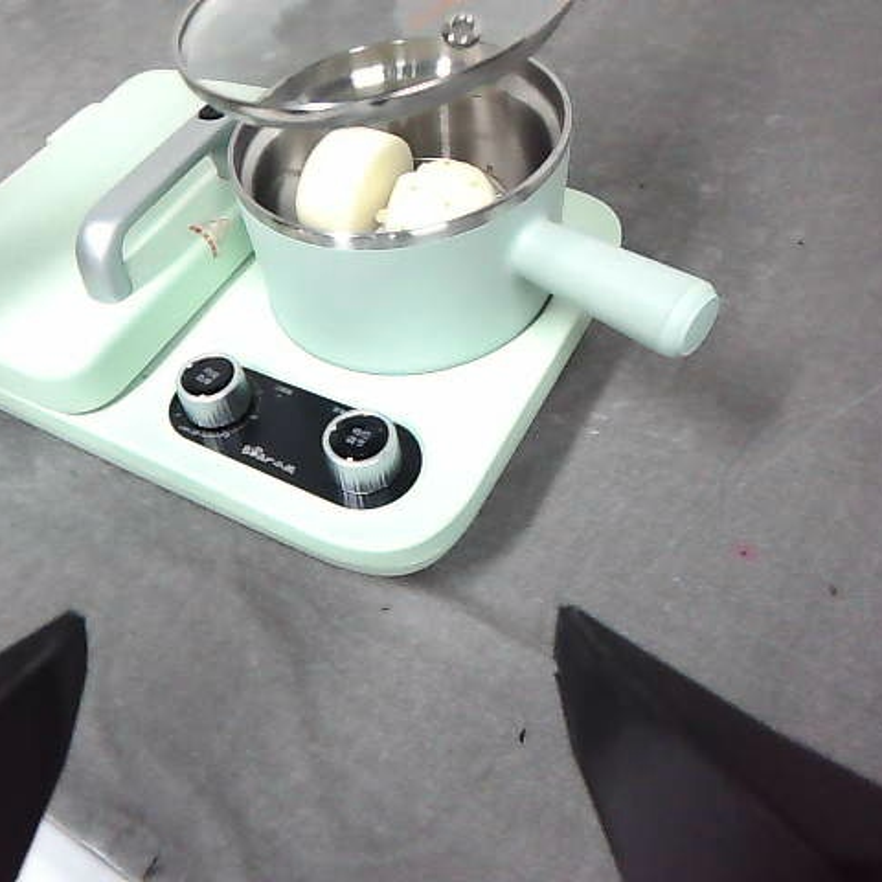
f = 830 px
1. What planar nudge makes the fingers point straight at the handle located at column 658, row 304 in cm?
right: 12.7, up: 0.6
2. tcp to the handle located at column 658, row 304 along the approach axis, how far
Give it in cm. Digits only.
20.5
